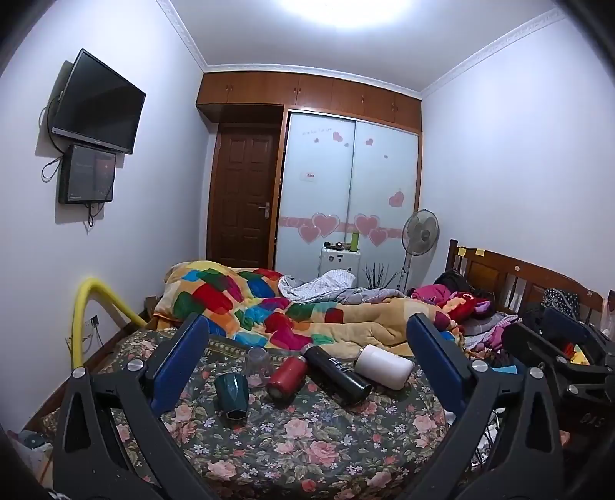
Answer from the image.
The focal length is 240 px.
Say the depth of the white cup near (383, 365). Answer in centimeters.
48.7 centimeters
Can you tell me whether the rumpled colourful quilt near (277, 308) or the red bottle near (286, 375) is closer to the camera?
the red bottle
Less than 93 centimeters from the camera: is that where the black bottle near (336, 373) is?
yes
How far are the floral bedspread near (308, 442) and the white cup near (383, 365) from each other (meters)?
0.251 meters
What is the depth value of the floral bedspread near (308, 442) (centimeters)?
33.1 centimeters
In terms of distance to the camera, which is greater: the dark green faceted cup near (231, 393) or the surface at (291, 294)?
the surface at (291, 294)
